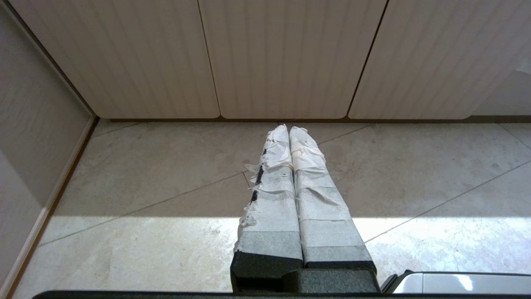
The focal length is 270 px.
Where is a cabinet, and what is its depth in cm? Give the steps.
Pixel: (286, 62)
Edge pixels: (210, 59), (365, 59)
Apparent span = 365 − 210 = 155 px
Real span ≈ 42.5 cm
Distance = focal length × real span ÷ apparent span = 270 × 42.5 ÷ 155 = 74.0 cm
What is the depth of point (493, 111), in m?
0.93
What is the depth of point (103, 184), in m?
0.85
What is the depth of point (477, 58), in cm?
72.6
